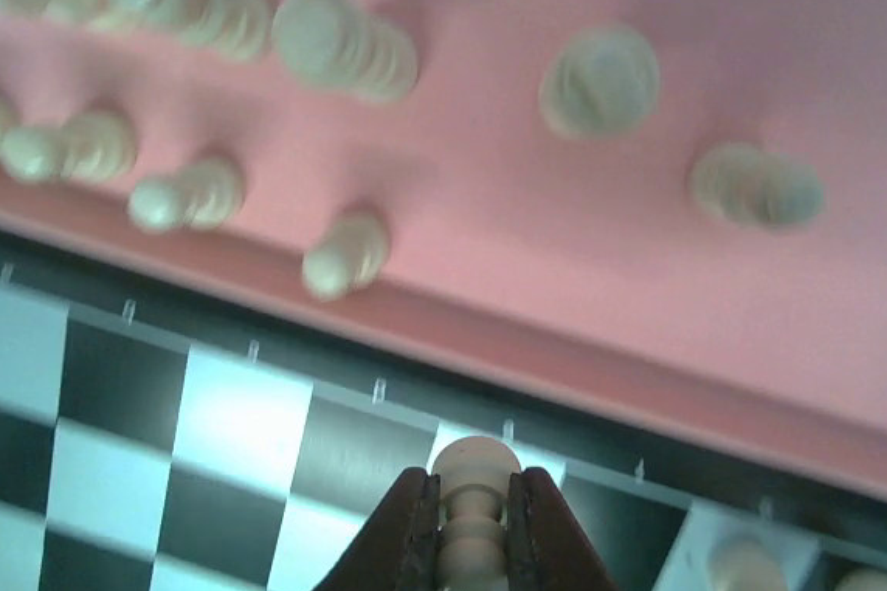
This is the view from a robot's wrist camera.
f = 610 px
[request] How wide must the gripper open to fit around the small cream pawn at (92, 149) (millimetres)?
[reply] about 13 mm
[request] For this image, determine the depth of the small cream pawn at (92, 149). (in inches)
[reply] about 5 in
